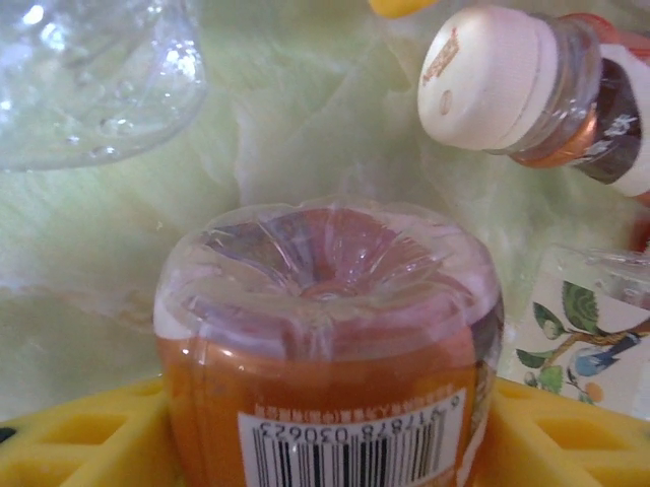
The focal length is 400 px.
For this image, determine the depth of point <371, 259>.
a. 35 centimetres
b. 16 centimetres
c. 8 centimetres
c

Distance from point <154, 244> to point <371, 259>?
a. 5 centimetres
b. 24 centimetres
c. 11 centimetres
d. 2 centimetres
a

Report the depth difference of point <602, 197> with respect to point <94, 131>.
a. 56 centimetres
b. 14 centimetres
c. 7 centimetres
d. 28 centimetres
c

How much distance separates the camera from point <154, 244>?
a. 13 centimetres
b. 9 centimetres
b

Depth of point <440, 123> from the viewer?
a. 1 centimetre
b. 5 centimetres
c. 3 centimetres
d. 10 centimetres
d

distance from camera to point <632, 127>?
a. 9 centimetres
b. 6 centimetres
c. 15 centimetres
a

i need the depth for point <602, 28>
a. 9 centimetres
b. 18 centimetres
a

